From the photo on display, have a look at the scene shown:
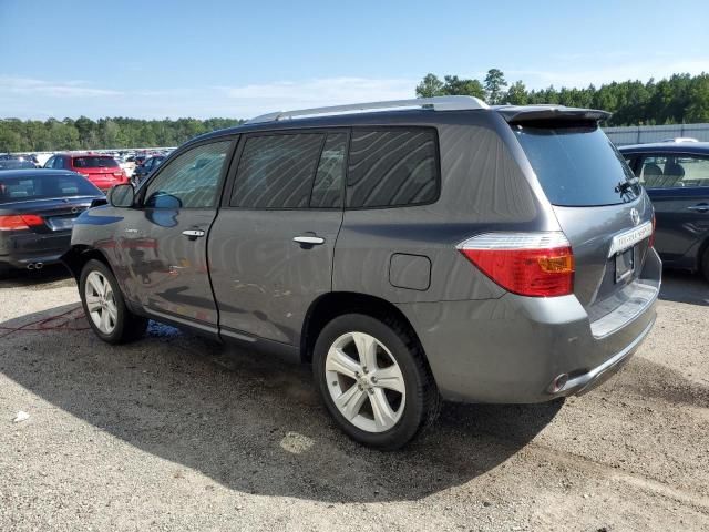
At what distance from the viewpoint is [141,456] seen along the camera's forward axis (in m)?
3.28

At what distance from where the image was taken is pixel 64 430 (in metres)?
3.61

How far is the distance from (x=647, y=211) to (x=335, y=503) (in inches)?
98.0

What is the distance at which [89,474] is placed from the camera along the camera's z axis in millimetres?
3102

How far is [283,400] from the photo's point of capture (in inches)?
156

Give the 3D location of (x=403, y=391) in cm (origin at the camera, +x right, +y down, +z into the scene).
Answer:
(26, 65, 301)

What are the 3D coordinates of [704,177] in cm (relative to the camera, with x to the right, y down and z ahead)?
(390, -98, 647)

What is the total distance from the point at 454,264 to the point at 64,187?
292 inches

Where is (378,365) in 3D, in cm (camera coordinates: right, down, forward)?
(13, 54, 318)

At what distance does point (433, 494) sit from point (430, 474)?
0.56 feet

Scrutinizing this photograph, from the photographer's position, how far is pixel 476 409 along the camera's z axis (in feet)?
12.3

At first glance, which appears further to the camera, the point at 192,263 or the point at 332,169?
the point at 192,263

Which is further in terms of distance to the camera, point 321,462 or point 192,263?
point 192,263

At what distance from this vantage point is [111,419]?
12.3ft

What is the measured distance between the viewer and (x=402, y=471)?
10.0 feet

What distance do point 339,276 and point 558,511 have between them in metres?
1.54

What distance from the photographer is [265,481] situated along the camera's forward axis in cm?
299

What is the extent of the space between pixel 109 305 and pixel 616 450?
4088 mm

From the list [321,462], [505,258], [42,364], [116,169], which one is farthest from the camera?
[116,169]

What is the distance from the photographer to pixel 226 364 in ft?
15.3

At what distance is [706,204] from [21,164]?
30995 millimetres

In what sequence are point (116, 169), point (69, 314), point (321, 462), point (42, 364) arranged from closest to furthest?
point (321, 462) → point (42, 364) → point (69, 314) → point (116, 169)

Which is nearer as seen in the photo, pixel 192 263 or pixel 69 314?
pixel 192 263
